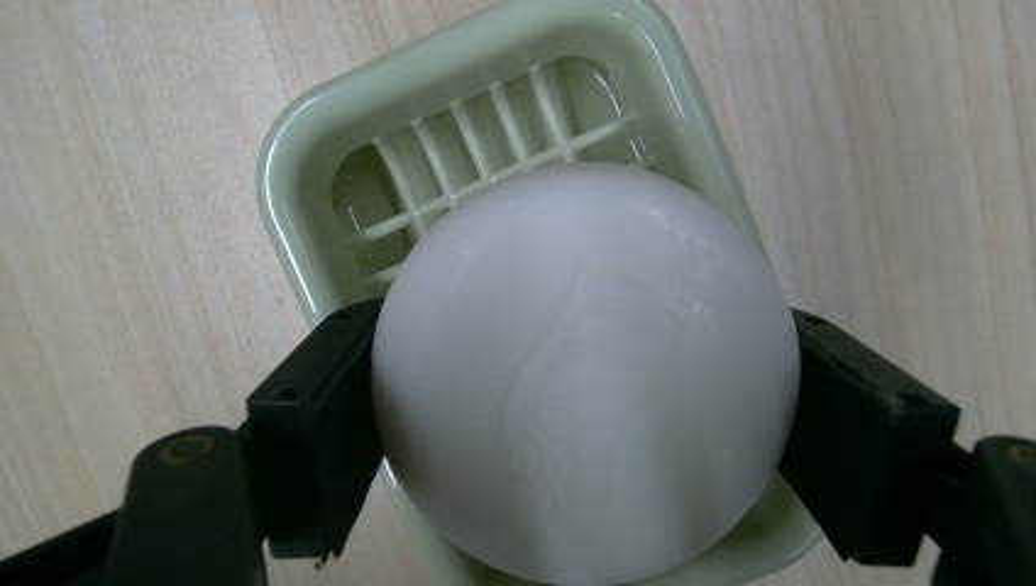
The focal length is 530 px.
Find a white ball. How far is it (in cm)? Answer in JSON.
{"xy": [587, 343], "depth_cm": 6.8}
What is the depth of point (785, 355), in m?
0.07
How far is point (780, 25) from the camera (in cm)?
12.5
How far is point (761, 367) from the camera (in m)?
0.07
